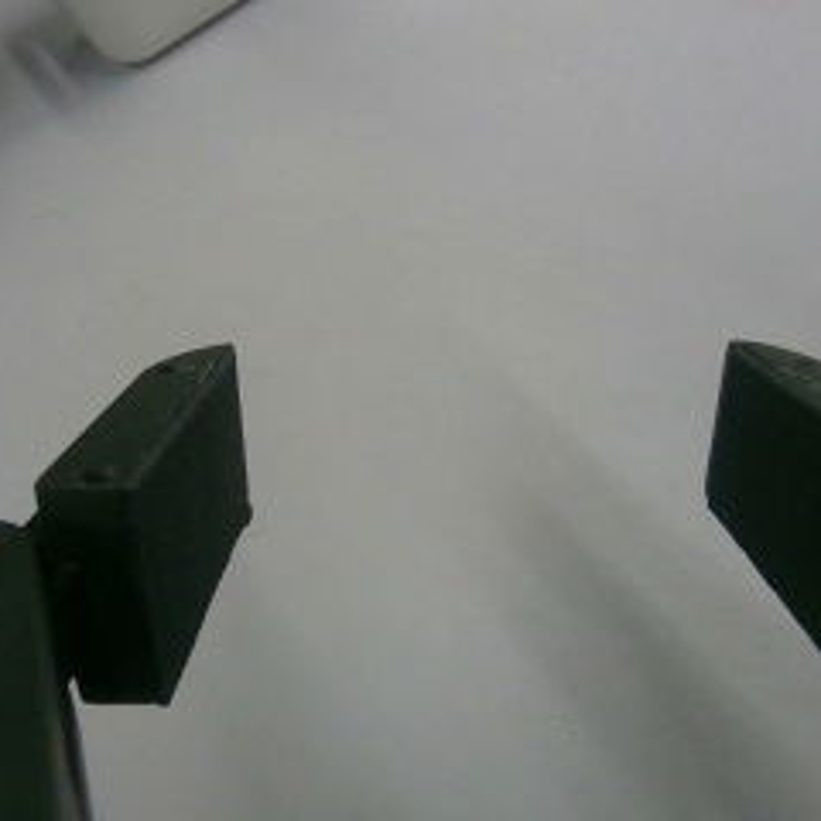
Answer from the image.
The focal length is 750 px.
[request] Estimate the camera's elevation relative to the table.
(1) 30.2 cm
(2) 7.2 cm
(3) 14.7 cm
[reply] (3)
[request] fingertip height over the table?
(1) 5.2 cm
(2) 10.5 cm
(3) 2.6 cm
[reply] (1)
